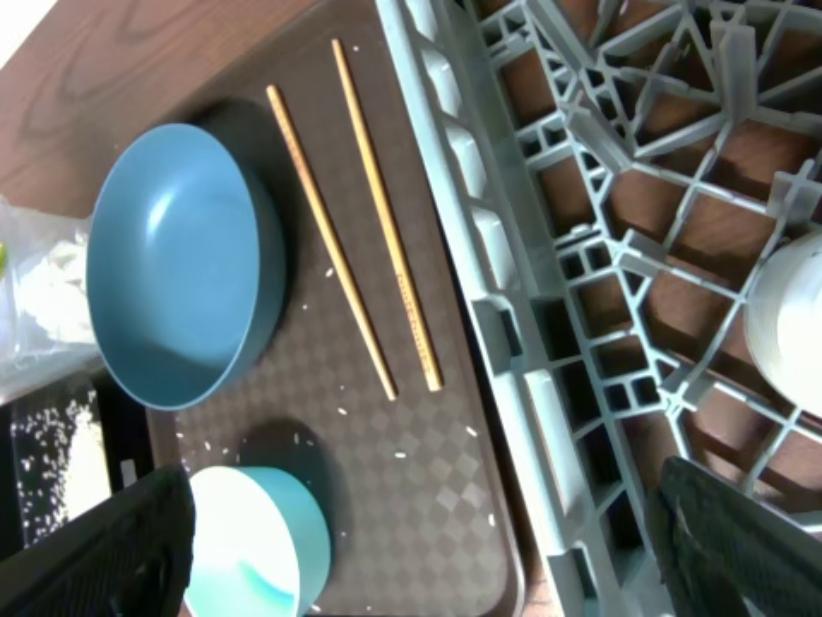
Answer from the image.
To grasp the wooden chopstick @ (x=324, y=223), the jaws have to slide left.
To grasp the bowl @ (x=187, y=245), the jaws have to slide left.
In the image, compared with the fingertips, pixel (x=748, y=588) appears lower.
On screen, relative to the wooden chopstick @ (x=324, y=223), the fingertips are lower.
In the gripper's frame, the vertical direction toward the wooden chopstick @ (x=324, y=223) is down.
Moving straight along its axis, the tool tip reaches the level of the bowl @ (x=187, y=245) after 35.3 cm.
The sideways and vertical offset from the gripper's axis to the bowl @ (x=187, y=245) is 18.4 cm left and 7.0 cm down.
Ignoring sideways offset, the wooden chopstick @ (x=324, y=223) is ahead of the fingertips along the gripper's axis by 28.7 cm.
